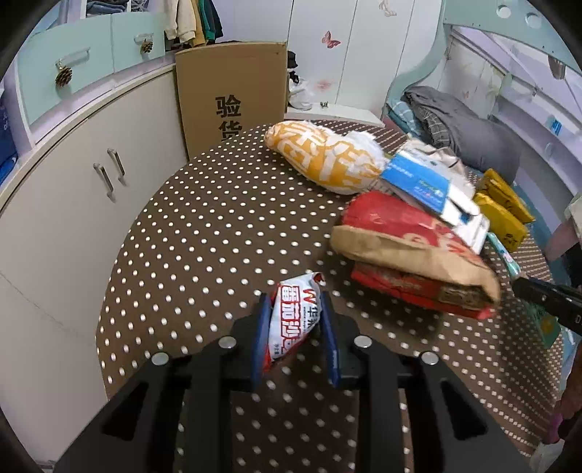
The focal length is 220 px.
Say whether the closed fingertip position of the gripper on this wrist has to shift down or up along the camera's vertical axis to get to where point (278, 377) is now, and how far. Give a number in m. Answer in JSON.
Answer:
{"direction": "down", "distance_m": 0.040}

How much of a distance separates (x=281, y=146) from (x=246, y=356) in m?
0.192

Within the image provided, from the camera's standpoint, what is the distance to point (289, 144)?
0.657 ft

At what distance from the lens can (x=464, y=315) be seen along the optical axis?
9.5cm

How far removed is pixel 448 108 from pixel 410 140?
1.249 meters

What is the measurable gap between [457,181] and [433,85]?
1.784m

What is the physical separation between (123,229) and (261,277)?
603mm

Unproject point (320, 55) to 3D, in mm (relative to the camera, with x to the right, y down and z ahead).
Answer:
(183, -1250, 1092)

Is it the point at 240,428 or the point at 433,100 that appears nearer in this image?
the point at 240,428

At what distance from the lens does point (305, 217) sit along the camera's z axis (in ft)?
0.610

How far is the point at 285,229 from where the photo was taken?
0.577 ft

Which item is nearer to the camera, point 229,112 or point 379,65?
point 229,112

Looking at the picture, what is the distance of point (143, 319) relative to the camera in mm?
118

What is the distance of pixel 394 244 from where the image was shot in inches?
4.54

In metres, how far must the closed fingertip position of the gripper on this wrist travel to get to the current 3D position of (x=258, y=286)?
0.027

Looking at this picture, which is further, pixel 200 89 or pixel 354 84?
pixel 354 84

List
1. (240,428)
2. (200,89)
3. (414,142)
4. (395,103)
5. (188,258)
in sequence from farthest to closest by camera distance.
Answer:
(395,103), (200,89), (414,142), (188,258), (240,428)

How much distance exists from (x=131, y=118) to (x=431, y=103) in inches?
61.36

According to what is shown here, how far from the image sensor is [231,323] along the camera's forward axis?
126 mm

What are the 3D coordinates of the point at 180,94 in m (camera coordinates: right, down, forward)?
(-0.458, -0.611, 0.681)

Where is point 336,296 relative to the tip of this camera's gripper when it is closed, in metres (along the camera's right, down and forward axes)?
(0.029, 0.000, 0.013)

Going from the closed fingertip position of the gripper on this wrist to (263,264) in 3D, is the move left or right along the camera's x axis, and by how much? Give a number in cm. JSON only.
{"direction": "left", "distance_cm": 2.0}

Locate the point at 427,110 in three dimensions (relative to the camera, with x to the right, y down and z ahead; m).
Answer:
(0.824, -0.811, 1.009)

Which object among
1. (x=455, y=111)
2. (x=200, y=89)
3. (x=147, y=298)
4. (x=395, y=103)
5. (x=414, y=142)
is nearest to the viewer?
(x=147, y=298)

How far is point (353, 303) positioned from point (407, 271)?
0.149ft

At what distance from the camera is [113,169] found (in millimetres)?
436

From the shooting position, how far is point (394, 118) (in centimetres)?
129.7
